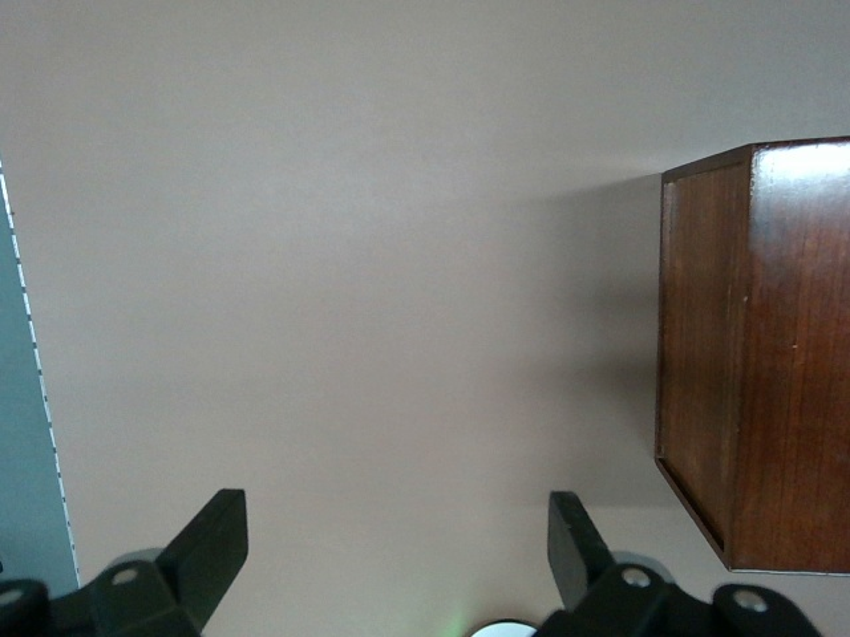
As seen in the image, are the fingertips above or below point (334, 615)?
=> The fingertips appear above point (334, 615) in the image.
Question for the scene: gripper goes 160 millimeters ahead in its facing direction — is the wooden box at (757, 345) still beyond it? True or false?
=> true
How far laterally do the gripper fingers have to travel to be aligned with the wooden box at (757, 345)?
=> I need to move sideways to line up with the wooden box at (757, 345), and the move is 261 millimeters right.
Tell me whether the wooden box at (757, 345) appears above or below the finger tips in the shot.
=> The wooden box at (757, 345) appears above the finger tips in the shot.
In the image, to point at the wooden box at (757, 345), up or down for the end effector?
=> In the camera picture, the jaws need to travel toward the wooden box at (757, 345) by going up.
